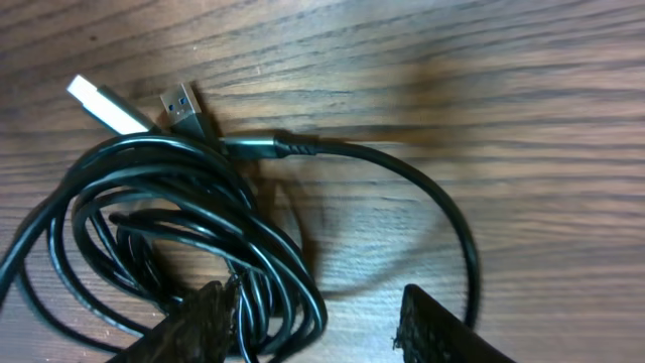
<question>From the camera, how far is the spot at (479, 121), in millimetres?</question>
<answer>Its depth is about 115 millimetres.</answer>
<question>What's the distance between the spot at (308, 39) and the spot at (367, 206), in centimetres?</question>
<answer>Close to 6.8 centimetres.</answer>
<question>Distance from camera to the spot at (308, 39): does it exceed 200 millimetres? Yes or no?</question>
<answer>No</answer>
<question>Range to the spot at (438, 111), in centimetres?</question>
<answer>I'd say 11.6 centimetres.</answer>
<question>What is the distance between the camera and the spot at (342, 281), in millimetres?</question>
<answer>About 151 millimetres.</answer>
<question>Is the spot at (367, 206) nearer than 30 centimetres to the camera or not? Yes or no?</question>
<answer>Yes</answer>
